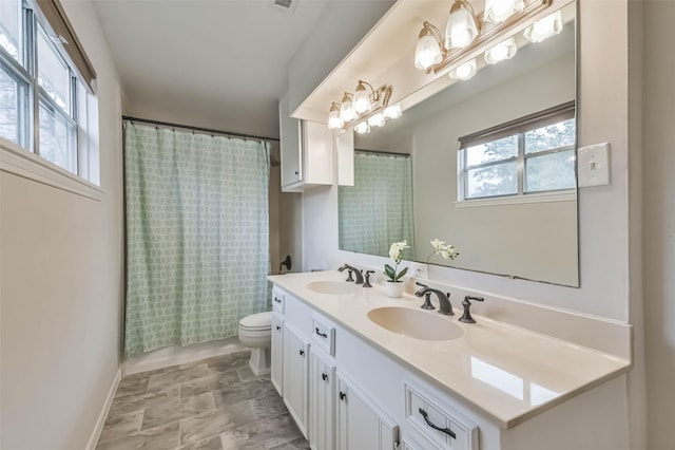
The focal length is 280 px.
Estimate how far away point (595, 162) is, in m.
0.84
